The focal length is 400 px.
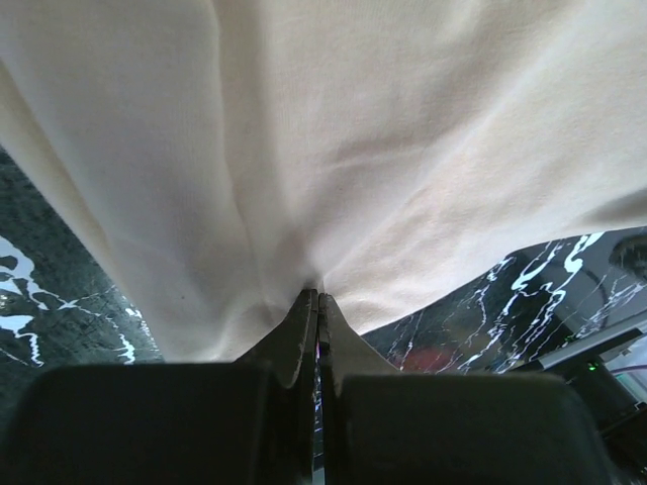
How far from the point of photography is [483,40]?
4.06 inches

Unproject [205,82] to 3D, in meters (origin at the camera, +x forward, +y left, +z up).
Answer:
(0.084, 0.025, 0.035)

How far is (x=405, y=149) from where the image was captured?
117mm

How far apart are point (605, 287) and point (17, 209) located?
0.39 meters

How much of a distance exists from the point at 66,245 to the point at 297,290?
7.4 cm

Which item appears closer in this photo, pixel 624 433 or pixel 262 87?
pixel 262 87

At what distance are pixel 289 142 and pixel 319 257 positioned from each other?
1.83 inches

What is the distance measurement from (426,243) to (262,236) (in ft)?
0.22

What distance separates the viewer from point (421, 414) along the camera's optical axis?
3.3 centimetres

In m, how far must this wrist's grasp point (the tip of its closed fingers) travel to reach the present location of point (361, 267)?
0.02

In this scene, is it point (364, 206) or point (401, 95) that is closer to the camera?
point (401, 95)

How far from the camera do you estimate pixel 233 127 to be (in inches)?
3.74

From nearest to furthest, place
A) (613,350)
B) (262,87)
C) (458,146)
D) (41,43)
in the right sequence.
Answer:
(41,43), (262,87), (458,146), (613,350)

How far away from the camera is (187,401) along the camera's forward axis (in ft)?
0.11

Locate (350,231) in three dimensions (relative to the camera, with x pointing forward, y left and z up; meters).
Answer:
(0.134, -0.009, 0.005)

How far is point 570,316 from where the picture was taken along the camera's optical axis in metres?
0.34

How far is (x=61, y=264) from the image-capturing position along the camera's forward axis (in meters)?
0.11

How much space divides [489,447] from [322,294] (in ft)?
0.37

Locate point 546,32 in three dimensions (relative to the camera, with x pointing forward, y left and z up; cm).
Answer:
(10.9, -6.2, 6.0)

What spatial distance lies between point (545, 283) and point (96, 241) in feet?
0.87

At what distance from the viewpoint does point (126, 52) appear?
2.89 inches

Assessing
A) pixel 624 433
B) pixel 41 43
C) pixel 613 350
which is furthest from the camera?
pixel 613 350

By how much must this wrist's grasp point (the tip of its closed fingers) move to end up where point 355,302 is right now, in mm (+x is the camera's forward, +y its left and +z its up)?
(19, -15, -5)

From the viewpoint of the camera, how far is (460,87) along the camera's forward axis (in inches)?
4.33

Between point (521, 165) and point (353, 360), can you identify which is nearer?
point (353, 360)

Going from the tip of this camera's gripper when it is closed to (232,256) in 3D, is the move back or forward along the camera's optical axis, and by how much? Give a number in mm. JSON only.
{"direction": "back", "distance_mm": 29}

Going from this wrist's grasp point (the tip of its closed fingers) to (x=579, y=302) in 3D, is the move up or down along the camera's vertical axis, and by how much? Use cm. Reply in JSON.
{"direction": "down", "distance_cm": 2.8}
